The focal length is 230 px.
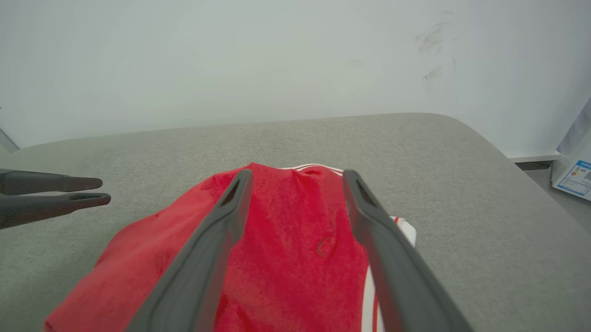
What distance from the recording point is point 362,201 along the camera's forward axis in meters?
0.089

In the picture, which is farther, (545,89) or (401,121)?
(545,89)

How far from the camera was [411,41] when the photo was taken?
21.58 inches

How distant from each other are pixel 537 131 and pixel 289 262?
3.068 ft

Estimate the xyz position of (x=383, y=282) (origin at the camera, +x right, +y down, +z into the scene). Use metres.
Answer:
(0.027, 0.036, 0.067)

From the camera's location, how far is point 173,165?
14.62 inches

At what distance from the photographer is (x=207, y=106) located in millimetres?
658

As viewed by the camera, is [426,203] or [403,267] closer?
[403,267]

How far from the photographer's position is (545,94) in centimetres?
61.5

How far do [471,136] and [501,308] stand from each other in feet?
1.006

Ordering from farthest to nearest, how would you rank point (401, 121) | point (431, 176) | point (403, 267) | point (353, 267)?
point (401, 121) → point (431, 176) → point (353, 267) → point (403, 267)

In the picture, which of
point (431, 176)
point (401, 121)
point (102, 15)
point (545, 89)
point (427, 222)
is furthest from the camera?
point (545, 89)

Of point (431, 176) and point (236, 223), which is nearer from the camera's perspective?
point (236, 223)

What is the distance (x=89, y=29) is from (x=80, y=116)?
0.286m

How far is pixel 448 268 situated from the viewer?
0.213 m

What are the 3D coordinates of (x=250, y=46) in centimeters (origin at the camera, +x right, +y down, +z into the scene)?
(-11.1, -29.0, 56.2)

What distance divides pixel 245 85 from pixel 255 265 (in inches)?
21.05

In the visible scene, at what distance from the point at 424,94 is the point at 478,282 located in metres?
0.557

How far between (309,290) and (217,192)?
0.126m

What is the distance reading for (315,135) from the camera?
416 millimetres

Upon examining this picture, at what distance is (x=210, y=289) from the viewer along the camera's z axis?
0.063 m

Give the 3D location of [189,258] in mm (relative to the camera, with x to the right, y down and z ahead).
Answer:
(-31, 29, 66)

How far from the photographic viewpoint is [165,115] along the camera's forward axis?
67.6 centimetres
